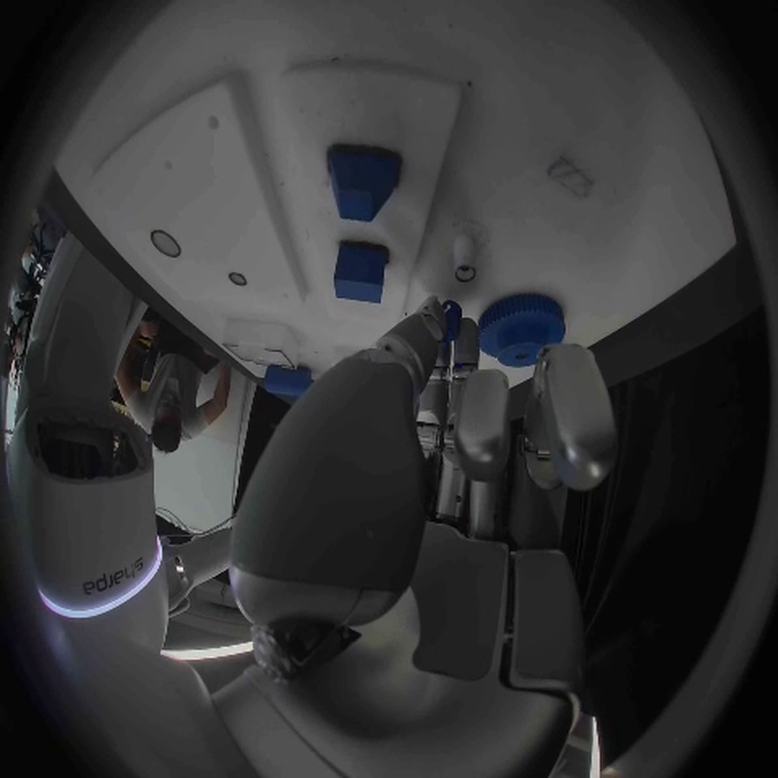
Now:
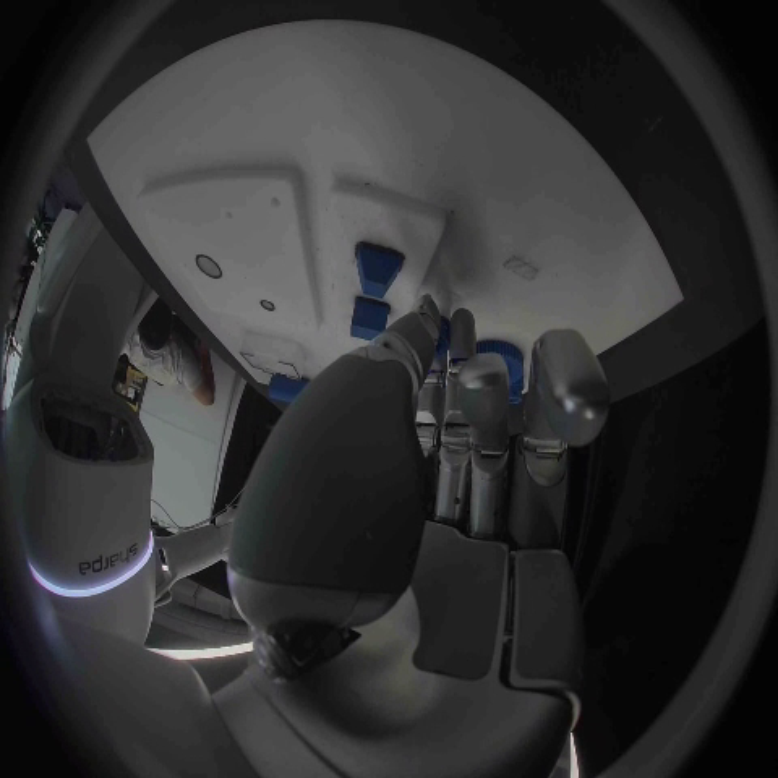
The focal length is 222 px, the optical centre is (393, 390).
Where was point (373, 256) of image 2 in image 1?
[353, 165]
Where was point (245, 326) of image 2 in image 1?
[226, 314]
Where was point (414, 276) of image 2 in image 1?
[418, 194]
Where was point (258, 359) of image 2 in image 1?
[244, 349]
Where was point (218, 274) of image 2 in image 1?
[176, 251]
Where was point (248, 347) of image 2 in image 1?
[231, 337]
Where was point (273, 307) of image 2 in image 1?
[244, 280]
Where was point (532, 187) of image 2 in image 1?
[580, 50]
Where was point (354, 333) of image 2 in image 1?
[339, 292]
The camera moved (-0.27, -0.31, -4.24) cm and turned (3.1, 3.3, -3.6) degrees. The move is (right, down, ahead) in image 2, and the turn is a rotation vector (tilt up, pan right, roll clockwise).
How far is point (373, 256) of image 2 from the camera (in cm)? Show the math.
In image 1: (353, 165)
Lens distortion: too large to triangulate
Depth by eye ≈ 9.8 cm
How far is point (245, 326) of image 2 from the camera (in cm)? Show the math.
In image 1: (226, 314)
Lens distortion: too large to triangulate
Depth by eye ≈ 20.5 cm
